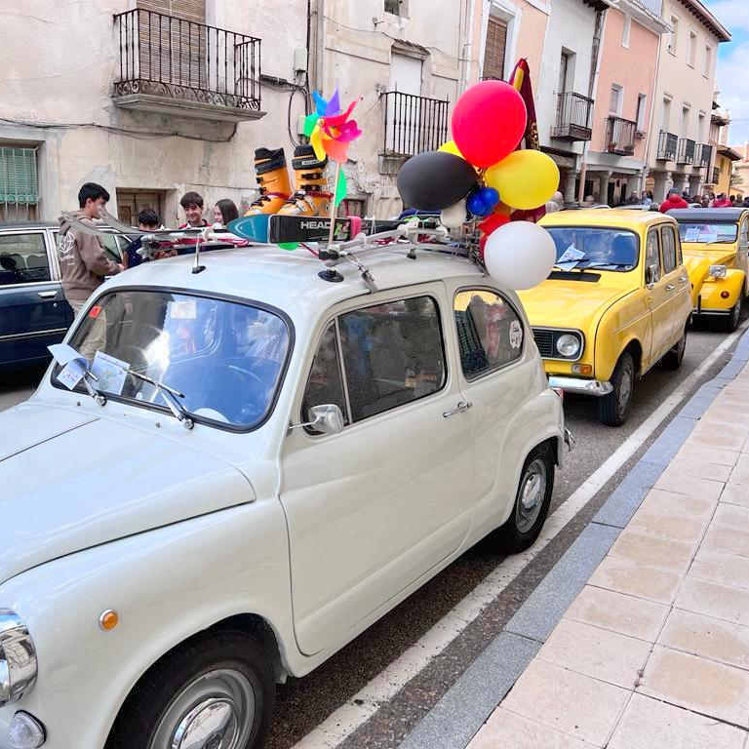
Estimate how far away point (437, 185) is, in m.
3.73
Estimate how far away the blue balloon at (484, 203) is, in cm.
401.2
